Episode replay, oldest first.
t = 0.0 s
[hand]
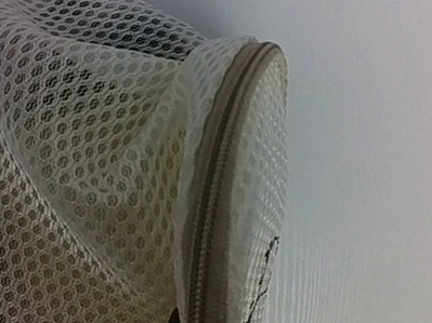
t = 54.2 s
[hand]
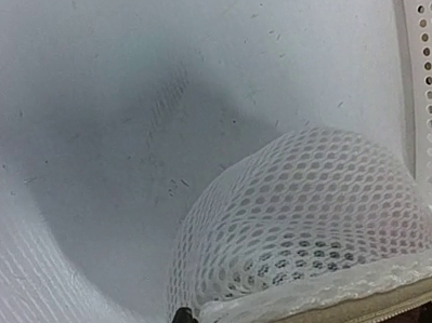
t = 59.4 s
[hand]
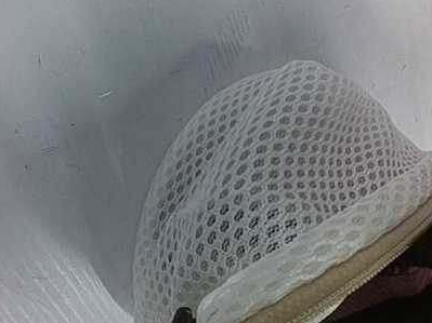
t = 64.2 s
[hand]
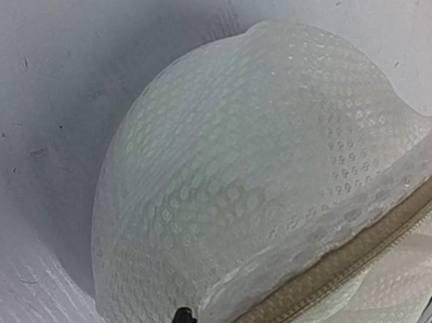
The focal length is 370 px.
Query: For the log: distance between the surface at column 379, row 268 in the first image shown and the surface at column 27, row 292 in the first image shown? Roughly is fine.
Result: Close to 24 cm.
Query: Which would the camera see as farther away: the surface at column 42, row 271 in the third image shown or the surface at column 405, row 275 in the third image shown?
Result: That's the surface at column 42, row 271 in the third image shown.
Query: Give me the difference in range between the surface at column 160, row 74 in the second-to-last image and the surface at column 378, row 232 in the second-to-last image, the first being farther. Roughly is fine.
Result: Around 7 cm deeper.
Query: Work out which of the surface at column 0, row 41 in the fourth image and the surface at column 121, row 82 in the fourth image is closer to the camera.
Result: That's the surface at column 0, row 41 in the fourth image.
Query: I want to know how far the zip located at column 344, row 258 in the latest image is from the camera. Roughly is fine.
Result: Approximately 7 cm.
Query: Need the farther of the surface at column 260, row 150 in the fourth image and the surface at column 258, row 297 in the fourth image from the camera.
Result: I think the surface at column 260, row 150 in the fourth image.
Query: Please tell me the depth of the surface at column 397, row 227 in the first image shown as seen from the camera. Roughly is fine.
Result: Looks like 26 cm.
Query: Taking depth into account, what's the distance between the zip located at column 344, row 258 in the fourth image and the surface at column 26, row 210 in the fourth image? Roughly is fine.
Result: Around 12 cm.
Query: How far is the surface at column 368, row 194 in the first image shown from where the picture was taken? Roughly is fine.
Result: Estimated at 25 cm.
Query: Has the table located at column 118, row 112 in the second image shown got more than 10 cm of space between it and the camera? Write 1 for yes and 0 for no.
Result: 1
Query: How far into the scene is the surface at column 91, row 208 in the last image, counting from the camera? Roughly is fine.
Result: Roughly 14 cm from the viewpoint.
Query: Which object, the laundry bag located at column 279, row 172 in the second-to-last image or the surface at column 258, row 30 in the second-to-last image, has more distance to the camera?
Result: The surface at column 258, row 30 in the second-to-last image is farther.
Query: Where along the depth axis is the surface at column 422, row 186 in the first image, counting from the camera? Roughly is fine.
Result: The camera is 27 cm from the surface at column 422, row 186 in the first image.
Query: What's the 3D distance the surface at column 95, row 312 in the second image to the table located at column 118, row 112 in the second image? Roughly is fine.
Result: Somewhere around 12 cm.
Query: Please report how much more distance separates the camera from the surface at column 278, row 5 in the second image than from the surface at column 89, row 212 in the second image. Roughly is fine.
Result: The gap is 5 cm.
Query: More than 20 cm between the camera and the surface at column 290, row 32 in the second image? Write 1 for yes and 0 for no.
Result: 1
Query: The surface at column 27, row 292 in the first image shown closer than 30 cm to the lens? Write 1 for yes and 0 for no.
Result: 1
